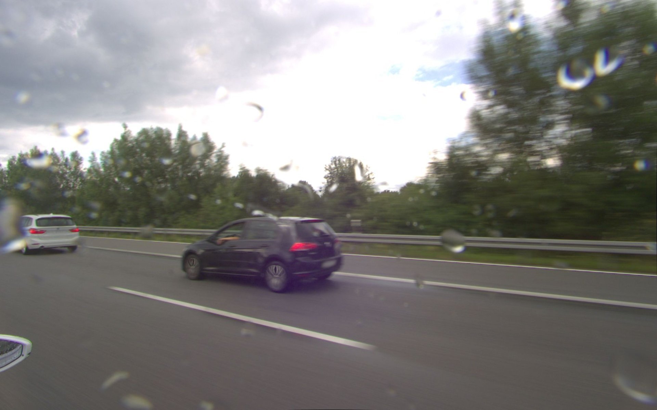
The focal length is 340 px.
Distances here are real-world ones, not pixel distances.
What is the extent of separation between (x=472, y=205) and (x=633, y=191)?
16.8ft

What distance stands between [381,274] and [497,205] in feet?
23.9

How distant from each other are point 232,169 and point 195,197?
4.44 meters

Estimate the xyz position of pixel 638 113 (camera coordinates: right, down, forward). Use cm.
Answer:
(882, -269, 959)

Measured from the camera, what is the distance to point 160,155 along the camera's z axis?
90.7 feet

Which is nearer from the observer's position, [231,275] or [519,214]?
[231,275]

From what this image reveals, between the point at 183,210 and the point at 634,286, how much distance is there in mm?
27201

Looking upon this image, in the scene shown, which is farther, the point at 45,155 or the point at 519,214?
the point at 45,155

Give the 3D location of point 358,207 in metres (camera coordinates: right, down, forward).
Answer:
(1.52, -0.19, 17.46)

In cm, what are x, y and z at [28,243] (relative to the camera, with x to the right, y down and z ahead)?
(-1205, 123, 1346)

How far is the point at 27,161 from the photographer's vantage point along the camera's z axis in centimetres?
4252

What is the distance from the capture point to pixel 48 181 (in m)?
42.8

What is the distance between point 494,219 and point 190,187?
24.4 m

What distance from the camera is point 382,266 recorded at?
385 inches

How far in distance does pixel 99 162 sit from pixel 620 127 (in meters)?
39.6

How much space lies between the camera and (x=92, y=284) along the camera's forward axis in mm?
7593

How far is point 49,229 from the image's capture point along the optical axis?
1309 centimetres

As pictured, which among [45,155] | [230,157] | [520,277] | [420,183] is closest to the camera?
[520,277]

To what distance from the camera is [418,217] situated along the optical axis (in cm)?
1537

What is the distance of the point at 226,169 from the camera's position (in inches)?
1190

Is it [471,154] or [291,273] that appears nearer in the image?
[291,273]

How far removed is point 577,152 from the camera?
10009 mm

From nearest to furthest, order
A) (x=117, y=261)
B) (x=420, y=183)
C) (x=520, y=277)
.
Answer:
(x=520, y=277) < (x=117, y=261) < (x=420, y=183)
